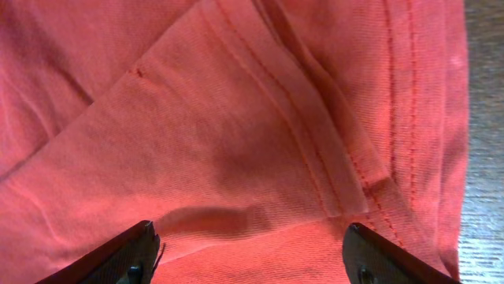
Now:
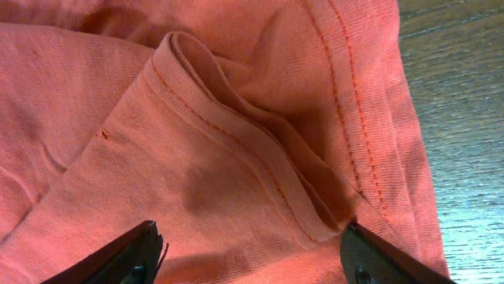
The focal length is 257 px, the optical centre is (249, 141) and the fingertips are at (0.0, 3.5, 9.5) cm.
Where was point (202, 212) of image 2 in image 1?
[229, 166]
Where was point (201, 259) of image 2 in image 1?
[221, 211]
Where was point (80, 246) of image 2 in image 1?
[96, 184]
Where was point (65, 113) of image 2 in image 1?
[96, 38]
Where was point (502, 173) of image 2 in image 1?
out of view
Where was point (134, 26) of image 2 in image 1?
out of view
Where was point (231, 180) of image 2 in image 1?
[268, 137]
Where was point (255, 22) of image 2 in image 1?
out of view
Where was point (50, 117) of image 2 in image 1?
[75, 43]
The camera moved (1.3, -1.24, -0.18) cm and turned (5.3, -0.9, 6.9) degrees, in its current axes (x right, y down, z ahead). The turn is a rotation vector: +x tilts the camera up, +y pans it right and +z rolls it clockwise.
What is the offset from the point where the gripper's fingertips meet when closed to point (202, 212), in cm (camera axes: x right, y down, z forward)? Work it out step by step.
Match in image 1: (229, 166)
Lens distortion: small
Corrected for the turn = (229, 166) rotated by (-5.3, 0.9, -6.9) degrees = (237, 192)
Parallax in x = 237 - 202 = 35 px
Pixels from centre = 237 - 249 = -12 px
Depth = (focal length * move right - pixels from centre * move ahead) / parallax = (257 * 1.3 - (-12) * (-0.18)) / 35 = (334.1 - 2.16) / 35 = 331.94 / 35 = 9.5 cm
Right of the camera = (x - centre x) * depth / focal length = (202 - 249) * 9.5 / 257 = -1.7 cm
Down from the camera = (y - centre y) * depth / focal length = (212 - 141) * 9.5 / 257 = 2.6 cm
From the fingertips = (right, down, depth) - fingertips = (-1.7, 2.6, 9.5) - (0.0, 3.5, 9.5) = (-1.7, -0.9, 0.0) cm
Would the fingertips close on that exact spot? yes
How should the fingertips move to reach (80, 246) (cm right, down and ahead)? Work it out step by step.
Match in image 1: (96, 184)
Lens distortion: small
Corrected for the turn = (96, 184) rotated by (-5.3, 0.9, -6.9) degrees = (106, 227)
Parallax in x = 106 - 80 = 26 px
Pixels from centre = 106 - 249 = -143 px
Depth = (focal length * move right - pixels from centre * move ahead) / parallax = (257 * 1.3 - (-143) * (-0.18)) / 26 = (334.1 - 25.74) / 26 = 308.36 / 26 = 11.9 cm
Right of the camera ≈ -8.0 cm
Down from the camera ≈ 4.9 cm
From the fingertips = (right, down, depth) - fingertips = (-8.0, 4.9, 11.9) - (0.0, 3.5, 9.5) = (-8.0, 1.4, 2.4) cm
Would the fingertips close on that exact spot? no
